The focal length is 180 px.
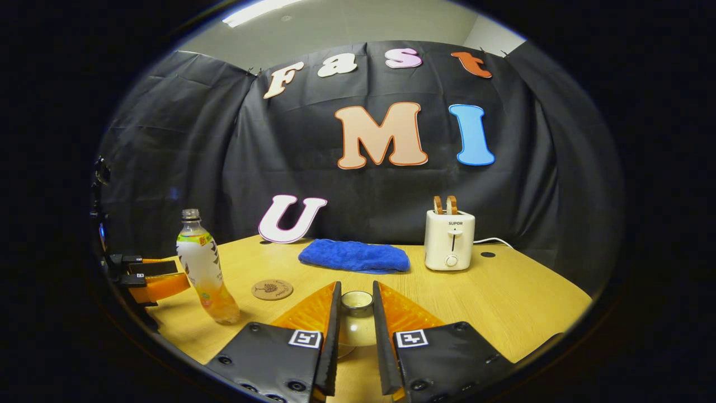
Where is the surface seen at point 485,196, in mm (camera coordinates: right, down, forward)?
(505, -43, 586)

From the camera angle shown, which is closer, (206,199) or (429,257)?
(429,257)

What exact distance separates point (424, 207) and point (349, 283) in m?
0.475

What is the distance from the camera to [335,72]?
29.47 inches

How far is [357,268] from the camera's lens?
471 mm

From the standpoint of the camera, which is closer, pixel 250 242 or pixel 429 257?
pixel 429 257

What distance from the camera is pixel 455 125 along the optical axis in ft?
2.015

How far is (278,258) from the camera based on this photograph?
21.67 inches

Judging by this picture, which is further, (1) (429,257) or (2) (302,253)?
(2) (302,253)

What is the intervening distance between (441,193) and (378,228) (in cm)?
31.9

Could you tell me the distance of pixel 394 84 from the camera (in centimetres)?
68.7

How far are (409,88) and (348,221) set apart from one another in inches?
31.43

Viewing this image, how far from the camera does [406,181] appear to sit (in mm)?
713

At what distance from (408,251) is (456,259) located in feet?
0.856

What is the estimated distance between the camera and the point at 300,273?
17.53 inches

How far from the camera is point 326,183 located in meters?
0.826

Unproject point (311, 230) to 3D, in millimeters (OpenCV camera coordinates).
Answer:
(-245, 140, 879)

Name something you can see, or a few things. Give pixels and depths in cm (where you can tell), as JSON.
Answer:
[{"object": "cream teacup lid", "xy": [356, 328], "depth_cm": 10.1}, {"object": "white toaster", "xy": [449, 240], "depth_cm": 40.8}, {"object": "bottle", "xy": [205, 268]}, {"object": "folded blue cloth", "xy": [354, 256], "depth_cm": 51.9}, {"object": "wooden table", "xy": [503, 296]}]
